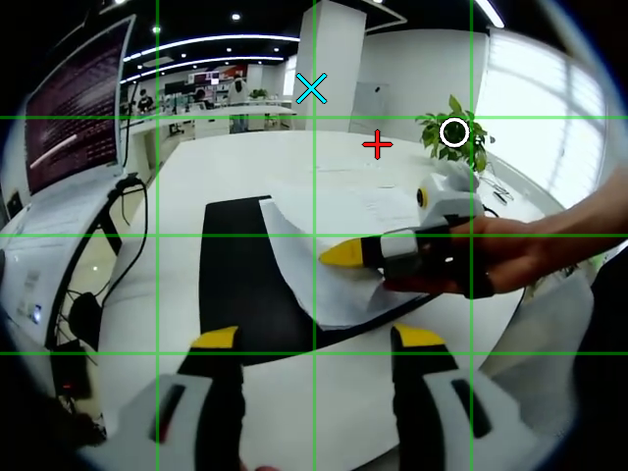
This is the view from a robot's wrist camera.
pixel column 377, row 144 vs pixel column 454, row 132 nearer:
Pixel column 454, row 132
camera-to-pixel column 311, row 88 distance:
2.3 meters
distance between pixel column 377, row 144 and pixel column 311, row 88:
2.0 meters
